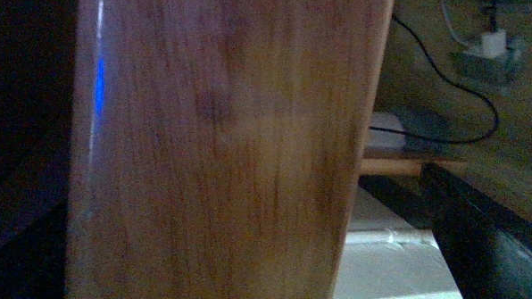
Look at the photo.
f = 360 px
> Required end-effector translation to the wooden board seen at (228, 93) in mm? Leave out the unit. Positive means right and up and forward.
-12, 38, -21
